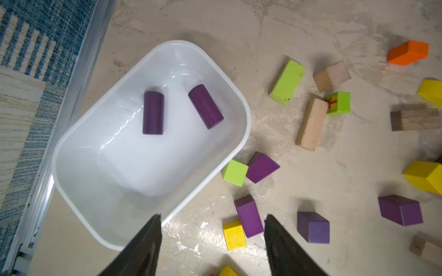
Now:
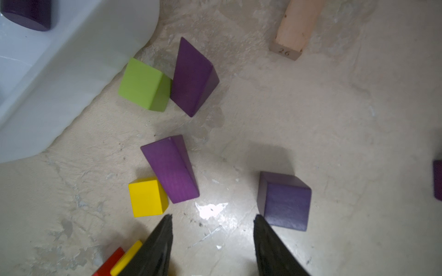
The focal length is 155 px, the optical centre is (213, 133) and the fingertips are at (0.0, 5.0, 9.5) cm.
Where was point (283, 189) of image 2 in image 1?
[316, 223]
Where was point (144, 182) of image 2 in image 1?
[234, 227]
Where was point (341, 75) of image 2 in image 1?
[332, 157]
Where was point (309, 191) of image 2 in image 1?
[328, 222]
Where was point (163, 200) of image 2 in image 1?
[244, 237]
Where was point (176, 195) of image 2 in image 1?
[251, 232]
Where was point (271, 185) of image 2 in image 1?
[310, 222]
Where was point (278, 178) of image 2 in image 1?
[309, 215]
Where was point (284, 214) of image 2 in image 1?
[317, 236]
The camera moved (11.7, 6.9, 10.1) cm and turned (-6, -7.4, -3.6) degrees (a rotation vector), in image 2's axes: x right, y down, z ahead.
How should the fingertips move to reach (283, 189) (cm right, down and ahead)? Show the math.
In image 1: (316, 223)
Lens distortion: small
Corrected for the turn = (316, 223) rotated by (6, 7.4, 3.6) degrees = (334, 217)
Shift in x = 334 - 283 = 51 px
Pixels from centre = 334 - 213 = 121 px
Depth = (focal length × move right - pixels from centre × move ahead) / shift = (155 × 11.7 - 121 × 10.1) / 51 = (1813.5 - 1222.1) / 51 = 591.4 / 51 = 11.6 cm
Right of the camera ≈ 5.3 cm
Down from the camera ≈ 3.9 cm
From the fingertips = (right, down, depth) - fingertips = (5.3, 3.9, 11.6) - (0.0, 5.0, 9.5) = (5.3, -1.1, 2.1) cm
Would closing now pinch that exact spot? no
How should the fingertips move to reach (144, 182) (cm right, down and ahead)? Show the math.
In image 1: (234, 227)
Lens distortion: small
Corrected for the turn = (234, 227) rotated by (6, 7.4, 3.6) degrees = (248, 210)
Shift in x = 248 - 144 = 104 px
Pixels from centre = 248 - 213 = 35 px
Depth = (focal length × move right - pixels from centre × move ahead) / shift = (155 × 11.7 - 35 × 10.1) / 104 = (1813.5 - 353.5) / 104 = 1460 / 104 = 14.0 cm
Right of the camera ≈ -6.3 cm
Down from the camera ≈ 4.1 cm
From the fingertips = (right, down, depth) - fingertips = (-6.3, 4.1, 14.0) - (0.0, 5.0, 9.5) = (-6.3, -0.9, 4.5) cm
Would closing now pinch that exact spot? no
